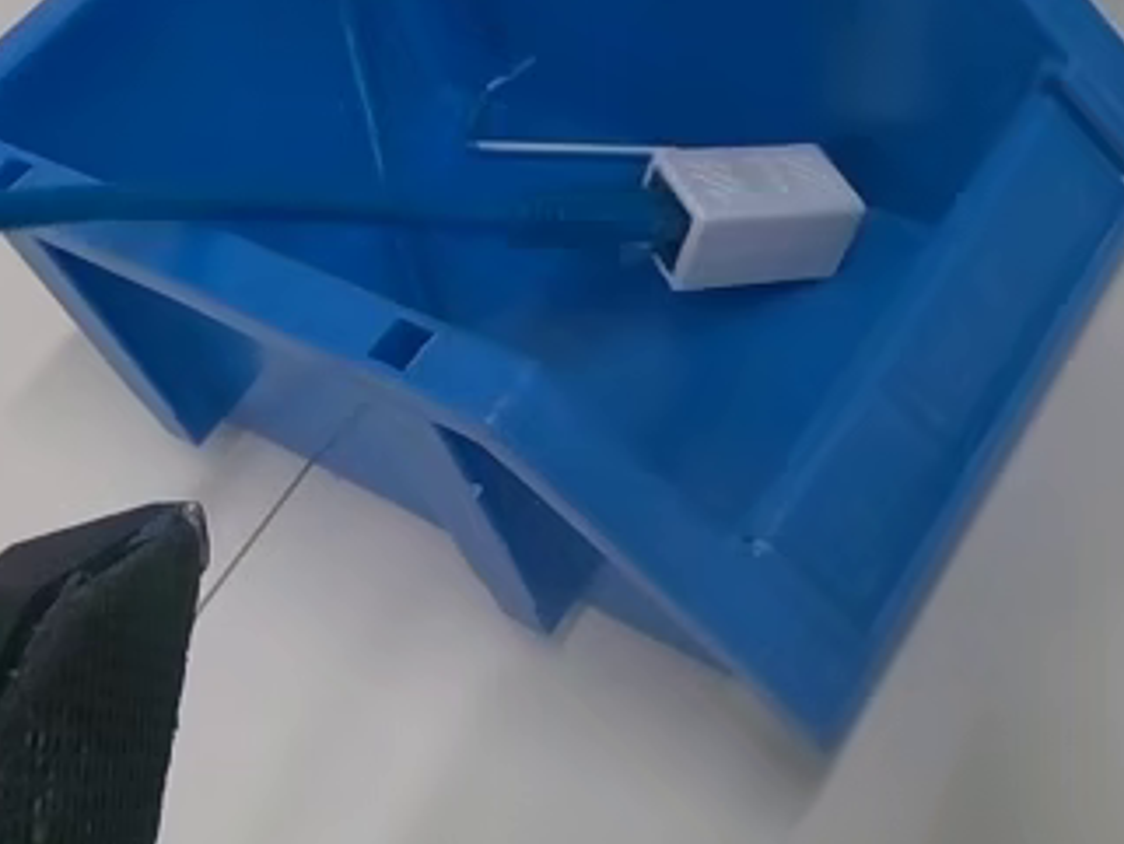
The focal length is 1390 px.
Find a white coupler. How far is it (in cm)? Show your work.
Location: (758, 211)
Opposite edges: (689, 219), (864, 214)
Size in pixels = √((864 − 689)² + (219 − 214)²) = 175 px
Real size ≈ 3.2 cm
Depth = focal length × real size ÷ size in pixels = 1390 × 3.2 ÷ 175 = 25.4 cm
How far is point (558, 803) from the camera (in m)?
0.213
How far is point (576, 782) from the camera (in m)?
0.215
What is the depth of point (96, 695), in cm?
8.1
